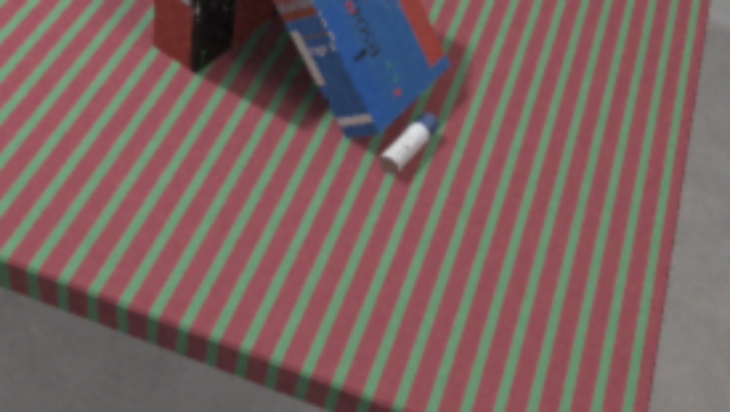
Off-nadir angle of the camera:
40 deg
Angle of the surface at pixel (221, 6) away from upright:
0 deg
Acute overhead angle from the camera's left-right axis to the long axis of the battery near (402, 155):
56 deg
